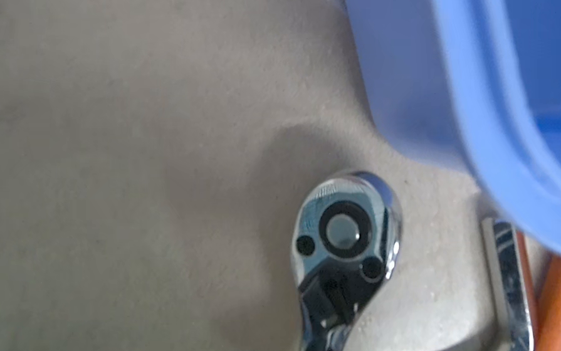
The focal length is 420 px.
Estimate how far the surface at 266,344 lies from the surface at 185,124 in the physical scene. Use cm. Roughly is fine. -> 6
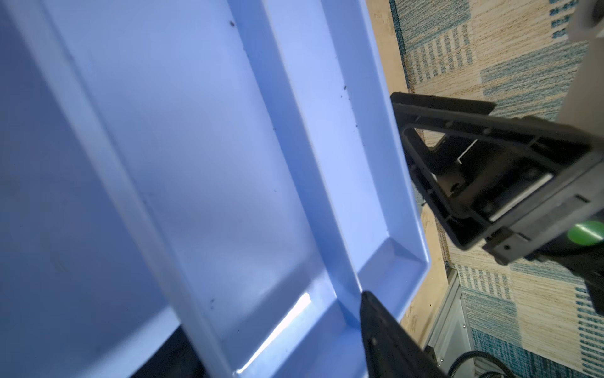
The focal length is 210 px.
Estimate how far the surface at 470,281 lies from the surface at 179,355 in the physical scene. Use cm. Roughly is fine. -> 71
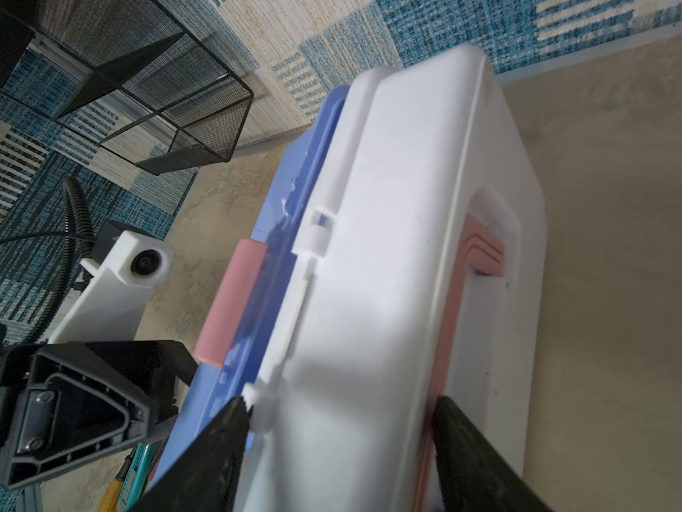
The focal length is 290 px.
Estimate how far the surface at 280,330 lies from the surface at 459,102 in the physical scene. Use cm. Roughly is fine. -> 10
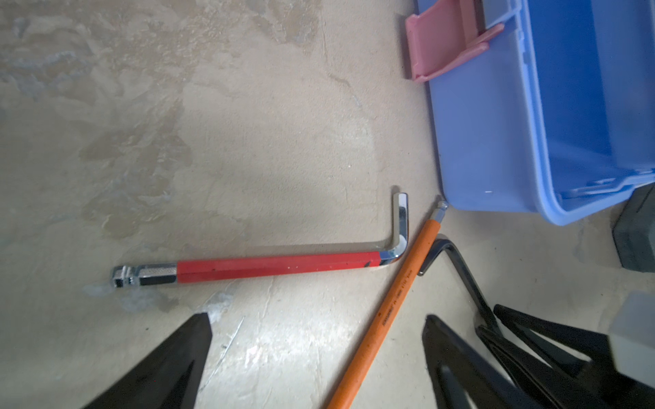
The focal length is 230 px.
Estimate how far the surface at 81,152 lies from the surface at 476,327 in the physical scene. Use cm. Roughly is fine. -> 31
